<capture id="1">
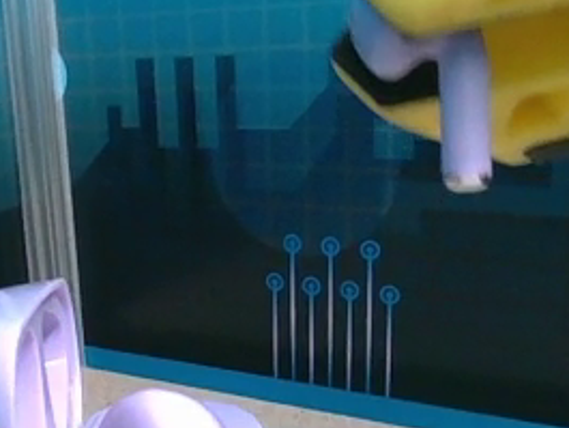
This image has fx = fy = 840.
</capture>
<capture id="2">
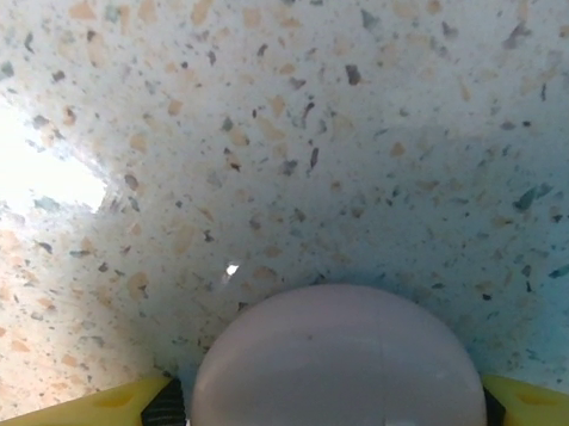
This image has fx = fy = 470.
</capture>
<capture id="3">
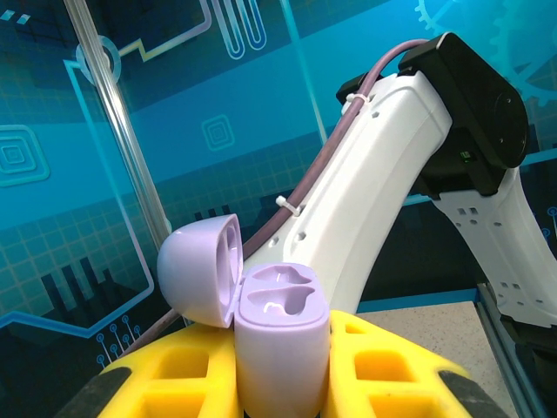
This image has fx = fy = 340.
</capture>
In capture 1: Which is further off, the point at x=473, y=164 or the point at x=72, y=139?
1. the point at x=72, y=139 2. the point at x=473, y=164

1

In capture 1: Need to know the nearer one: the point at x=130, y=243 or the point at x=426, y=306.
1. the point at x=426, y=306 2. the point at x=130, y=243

1

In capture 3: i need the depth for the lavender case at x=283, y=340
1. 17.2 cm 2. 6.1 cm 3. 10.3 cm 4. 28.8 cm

2

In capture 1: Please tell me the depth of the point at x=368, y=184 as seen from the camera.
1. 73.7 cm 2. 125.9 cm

1

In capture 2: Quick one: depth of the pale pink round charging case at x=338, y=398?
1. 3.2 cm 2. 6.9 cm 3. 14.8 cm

2

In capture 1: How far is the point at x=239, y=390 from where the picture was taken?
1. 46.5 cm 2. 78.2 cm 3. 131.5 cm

2

